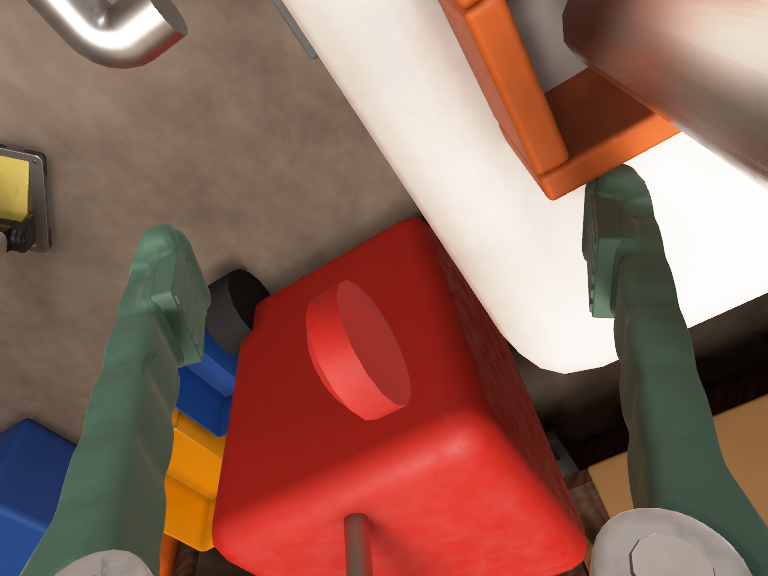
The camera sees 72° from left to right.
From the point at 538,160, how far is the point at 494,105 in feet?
0.091

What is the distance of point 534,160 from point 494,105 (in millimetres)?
27

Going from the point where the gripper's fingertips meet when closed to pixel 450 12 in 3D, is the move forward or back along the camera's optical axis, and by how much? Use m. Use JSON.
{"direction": "back", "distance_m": 0.031}

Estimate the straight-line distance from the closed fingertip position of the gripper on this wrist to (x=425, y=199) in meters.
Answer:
0.053

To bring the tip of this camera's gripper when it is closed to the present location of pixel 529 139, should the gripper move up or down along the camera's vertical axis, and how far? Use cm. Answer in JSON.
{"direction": "up", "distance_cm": 2.3}

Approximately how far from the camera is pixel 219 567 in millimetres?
2050

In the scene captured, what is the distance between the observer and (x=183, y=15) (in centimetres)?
90.4

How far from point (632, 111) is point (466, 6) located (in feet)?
0.193

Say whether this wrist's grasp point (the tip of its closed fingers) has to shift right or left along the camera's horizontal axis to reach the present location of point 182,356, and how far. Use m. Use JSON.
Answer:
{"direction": "left", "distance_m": 0.058}

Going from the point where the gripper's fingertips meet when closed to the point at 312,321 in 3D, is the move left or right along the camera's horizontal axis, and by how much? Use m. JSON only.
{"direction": "left", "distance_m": 0.029}

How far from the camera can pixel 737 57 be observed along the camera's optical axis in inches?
3.24

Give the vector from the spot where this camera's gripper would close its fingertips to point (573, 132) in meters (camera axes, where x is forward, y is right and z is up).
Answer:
(-0.019, 0.055, 0.029)

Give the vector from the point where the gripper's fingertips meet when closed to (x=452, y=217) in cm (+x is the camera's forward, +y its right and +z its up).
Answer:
(4.6, 2.8, 1.3)

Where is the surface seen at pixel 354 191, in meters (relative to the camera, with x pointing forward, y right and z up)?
(1.137, -0.063, 0.206)

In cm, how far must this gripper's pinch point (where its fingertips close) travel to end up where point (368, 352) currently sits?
5.8

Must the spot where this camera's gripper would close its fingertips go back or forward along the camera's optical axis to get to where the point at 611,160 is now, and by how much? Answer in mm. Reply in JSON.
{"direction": "back", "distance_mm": 27}

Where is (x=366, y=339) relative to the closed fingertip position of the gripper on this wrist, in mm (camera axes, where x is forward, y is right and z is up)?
(44, -8, -38)

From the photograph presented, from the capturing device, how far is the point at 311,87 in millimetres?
997

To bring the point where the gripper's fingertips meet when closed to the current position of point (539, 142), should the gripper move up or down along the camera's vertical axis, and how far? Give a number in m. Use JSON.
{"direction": "up", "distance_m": 0.023}

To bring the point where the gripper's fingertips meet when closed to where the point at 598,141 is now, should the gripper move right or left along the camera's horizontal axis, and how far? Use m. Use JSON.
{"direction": "right", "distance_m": 0.059}
